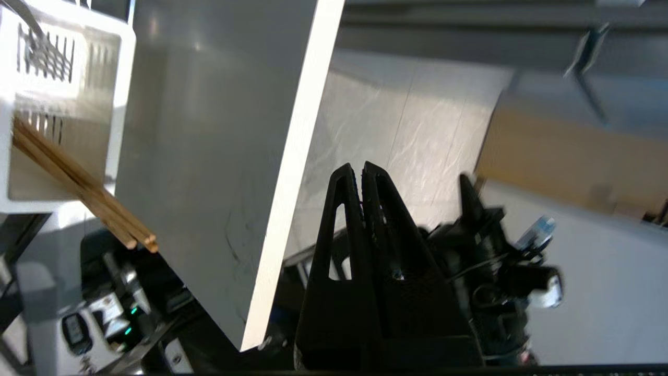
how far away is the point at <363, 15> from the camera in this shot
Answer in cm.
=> 64.5
